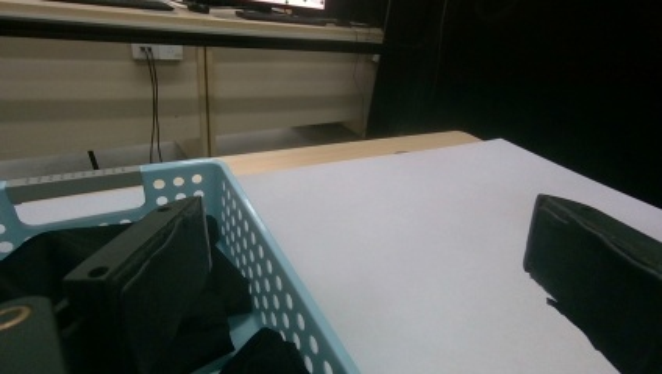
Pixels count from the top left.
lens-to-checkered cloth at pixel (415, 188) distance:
checkered cloth not visible
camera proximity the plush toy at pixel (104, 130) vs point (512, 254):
not in view
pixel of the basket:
(261, 257)
